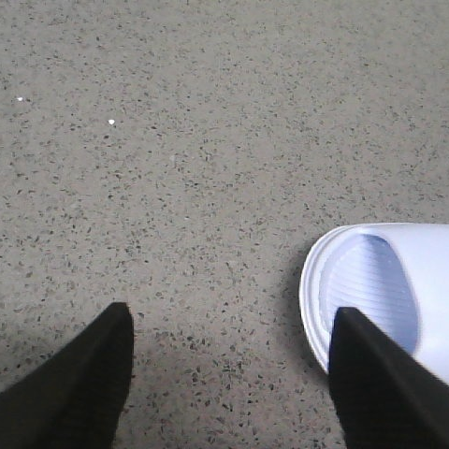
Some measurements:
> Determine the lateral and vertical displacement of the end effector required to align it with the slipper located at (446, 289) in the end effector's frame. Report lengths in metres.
Right 0.098 m and down 0.039 m.
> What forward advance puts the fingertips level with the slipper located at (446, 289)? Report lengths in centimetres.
8.8 cm.
